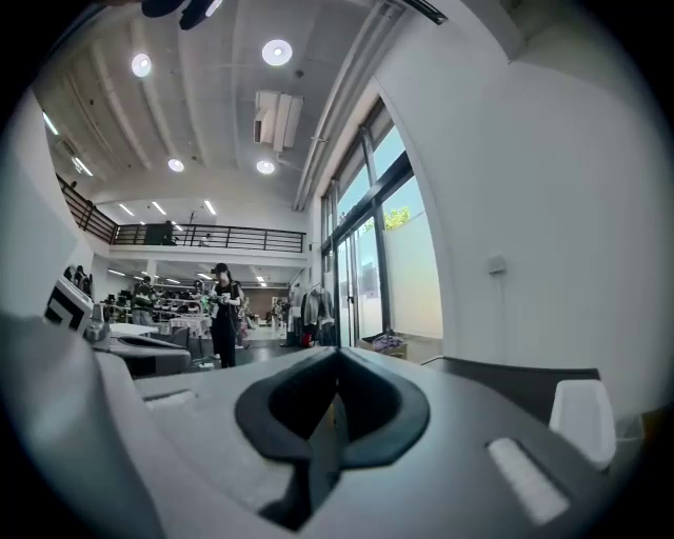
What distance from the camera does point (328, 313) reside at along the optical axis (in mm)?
3444

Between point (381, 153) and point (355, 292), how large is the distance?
245.2 cm

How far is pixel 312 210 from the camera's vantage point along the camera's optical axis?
16.926ft

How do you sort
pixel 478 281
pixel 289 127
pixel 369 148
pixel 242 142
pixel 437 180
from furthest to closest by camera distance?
pixel 242 142
pixel 289 127
pixel 369 148
pixel 437 180
pixel 478 281

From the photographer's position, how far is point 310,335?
371.1cm

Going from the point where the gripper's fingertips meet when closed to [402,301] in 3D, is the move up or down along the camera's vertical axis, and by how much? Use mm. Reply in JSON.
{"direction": "down", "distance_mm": 310}

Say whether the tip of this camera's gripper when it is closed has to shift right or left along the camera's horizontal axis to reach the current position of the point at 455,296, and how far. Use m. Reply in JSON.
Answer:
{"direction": "right", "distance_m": 0.770}

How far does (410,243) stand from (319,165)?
4.02 m

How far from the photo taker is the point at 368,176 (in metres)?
2.48

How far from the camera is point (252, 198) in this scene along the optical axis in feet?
18.23

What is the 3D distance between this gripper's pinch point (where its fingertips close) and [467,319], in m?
1.11

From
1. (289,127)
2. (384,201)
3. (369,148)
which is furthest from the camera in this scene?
(289,127)

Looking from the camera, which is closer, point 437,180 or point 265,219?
point 437,180

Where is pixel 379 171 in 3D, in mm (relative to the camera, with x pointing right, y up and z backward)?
(670, 1647, -2335)

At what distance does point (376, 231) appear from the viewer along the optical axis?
88.23 inches

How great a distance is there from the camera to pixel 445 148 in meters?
0.91

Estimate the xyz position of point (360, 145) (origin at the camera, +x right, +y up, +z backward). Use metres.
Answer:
(0.498, 2.870, -3.090)

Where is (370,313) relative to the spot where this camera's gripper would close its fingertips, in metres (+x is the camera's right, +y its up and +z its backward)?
(0.483, -0.589, -2.257)

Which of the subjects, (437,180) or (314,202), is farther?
(314,202)

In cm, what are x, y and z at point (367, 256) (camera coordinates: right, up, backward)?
(45.7, 23.9, -256.2)

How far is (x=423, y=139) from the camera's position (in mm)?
1083

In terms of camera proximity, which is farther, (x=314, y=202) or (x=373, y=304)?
(x=314, y=202)

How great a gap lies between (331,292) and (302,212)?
404.7cm

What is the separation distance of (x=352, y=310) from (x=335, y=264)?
1276 mm

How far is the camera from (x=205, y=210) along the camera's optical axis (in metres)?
5.09

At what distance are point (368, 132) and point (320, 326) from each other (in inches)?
167.93

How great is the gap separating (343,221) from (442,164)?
2.32m
